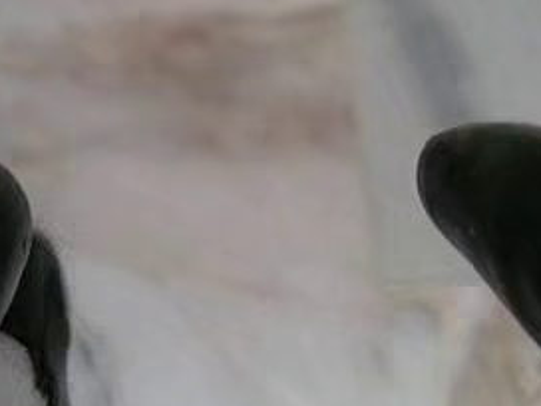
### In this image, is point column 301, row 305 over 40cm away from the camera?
yes

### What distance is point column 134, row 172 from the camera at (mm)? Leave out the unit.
651

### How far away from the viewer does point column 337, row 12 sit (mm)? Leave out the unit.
672

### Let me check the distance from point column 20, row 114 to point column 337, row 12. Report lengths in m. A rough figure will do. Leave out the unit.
0.27

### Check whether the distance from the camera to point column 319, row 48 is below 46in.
yes

